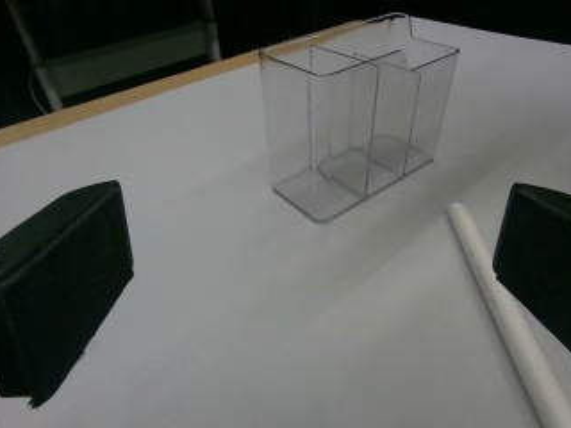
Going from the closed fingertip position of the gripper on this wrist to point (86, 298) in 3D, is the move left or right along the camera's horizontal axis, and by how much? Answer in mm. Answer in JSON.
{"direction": "left", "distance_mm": 46}

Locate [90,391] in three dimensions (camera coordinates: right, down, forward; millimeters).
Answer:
(-93, 84, 182)

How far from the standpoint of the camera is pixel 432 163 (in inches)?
12.48

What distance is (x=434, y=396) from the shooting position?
171mm

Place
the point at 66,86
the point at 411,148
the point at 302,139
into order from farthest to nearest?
1. the point at 66,86
2. the point at 411,148
3. the point at 302,139

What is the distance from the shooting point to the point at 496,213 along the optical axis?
263mm

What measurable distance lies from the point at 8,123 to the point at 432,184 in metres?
1.801

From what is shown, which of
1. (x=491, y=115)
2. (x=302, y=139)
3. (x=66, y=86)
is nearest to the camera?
(x=302, y=139)

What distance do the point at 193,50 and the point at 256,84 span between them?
1.418m

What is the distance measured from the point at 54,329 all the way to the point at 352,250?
19.9cm

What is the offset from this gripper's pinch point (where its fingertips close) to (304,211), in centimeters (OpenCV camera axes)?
(0.4, -0.4, 16.2)

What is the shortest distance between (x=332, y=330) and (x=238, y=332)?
0.162 feet

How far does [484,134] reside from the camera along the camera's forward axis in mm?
349

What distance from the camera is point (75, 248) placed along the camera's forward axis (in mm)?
68

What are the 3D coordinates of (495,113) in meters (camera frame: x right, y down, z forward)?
(0.205, -0.099, 0.378)

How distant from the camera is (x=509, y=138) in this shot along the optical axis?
1.117 feet

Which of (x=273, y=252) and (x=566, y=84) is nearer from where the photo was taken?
(x=273, y=252)

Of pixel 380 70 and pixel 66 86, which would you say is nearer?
pixel 380 70

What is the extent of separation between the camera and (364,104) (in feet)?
0.753

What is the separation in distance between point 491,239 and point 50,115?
0.499 metres

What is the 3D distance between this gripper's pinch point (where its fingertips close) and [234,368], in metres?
0.111

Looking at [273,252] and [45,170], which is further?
[45,170]

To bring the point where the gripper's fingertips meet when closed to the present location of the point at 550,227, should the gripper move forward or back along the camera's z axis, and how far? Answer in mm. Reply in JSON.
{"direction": "back", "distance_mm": 35}

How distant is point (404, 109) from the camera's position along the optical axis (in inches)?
10.07

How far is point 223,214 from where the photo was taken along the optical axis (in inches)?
11.08

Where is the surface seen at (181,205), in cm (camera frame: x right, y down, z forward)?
(-7.9, -0.6, 29.3)

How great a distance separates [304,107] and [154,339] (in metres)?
0.151
